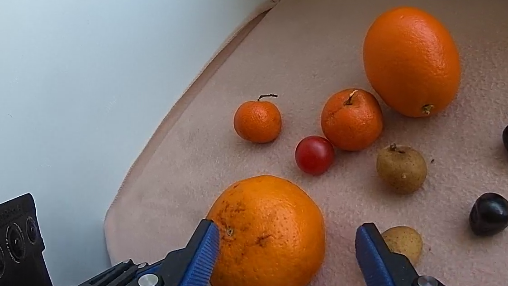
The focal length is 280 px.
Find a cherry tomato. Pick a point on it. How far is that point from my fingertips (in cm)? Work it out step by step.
Where the fingertips would meet: at (287, 233), depth ≈ 12.9 cm
Cherry tomato: at (314, 154), depth ≈ 17.7 cm
Forward = object depth - fingertip depth = 17.7 - 12.9 = 4.8 cm
Right of the fingertips ≈ 1.8 cm
Down from the fingertips ≈ -3.8 cm
Distance = sqrt(forward^2 + right^2 + down^2) = sqrt(4.8^2 + 1.8^2 + (-3.8)^2) = 6.4 cm
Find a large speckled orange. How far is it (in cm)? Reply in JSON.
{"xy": [269, 239], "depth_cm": 12.4}
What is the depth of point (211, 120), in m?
0.27
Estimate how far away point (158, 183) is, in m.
0.27
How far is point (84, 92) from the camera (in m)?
0.24
